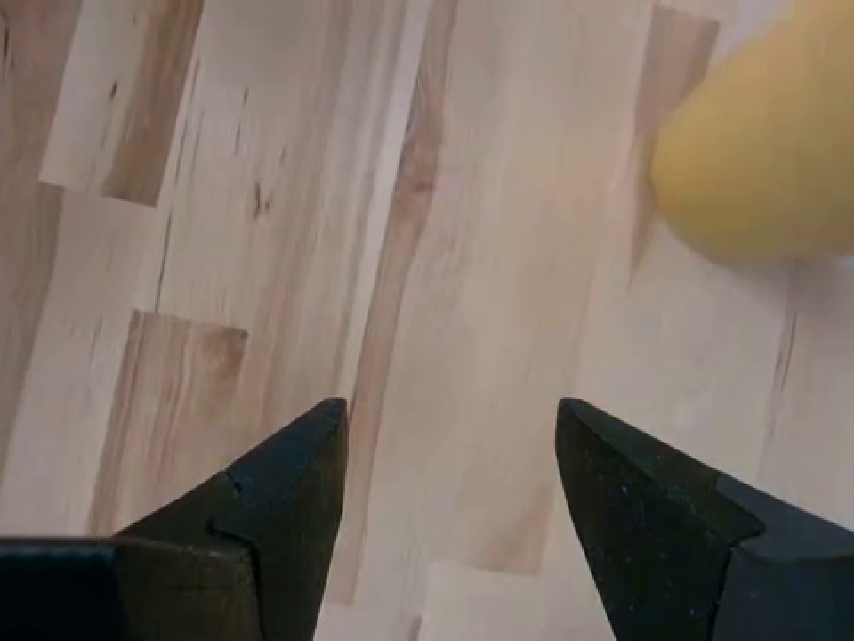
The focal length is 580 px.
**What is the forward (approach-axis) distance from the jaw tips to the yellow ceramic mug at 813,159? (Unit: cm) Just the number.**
6.9

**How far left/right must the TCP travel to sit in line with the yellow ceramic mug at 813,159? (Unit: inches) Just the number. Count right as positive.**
4.0

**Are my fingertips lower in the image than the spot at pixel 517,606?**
no

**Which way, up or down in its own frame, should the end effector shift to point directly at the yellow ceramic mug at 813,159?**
up

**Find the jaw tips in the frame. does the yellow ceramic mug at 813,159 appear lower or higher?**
higher

